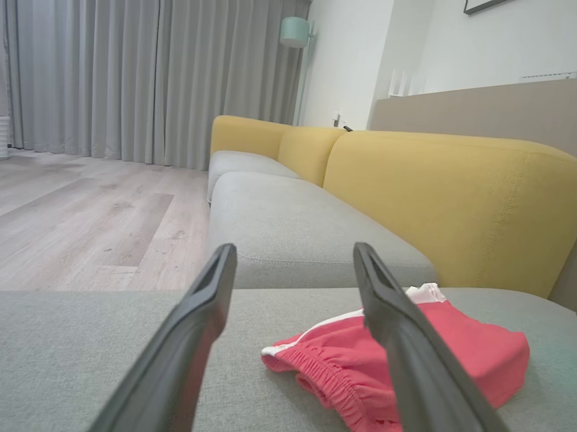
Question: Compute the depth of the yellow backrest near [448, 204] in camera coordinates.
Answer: Approximately 80cm.

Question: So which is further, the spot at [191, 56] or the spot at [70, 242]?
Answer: The spot at [191, 56].

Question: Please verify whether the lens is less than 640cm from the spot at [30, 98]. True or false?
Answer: True.

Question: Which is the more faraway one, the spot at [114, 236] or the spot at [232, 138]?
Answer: The spot at [232, 138].

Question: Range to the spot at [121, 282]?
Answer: Approximately 103cm.

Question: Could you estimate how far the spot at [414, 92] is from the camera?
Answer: Approximately 185cm.

